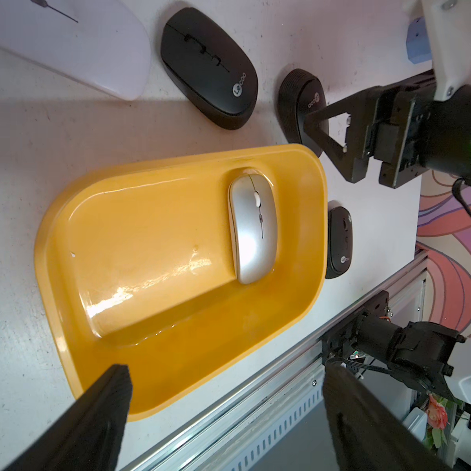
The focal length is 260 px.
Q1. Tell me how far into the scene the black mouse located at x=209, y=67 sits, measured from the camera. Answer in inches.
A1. 8.3 in

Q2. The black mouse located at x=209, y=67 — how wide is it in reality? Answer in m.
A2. 0.059 m

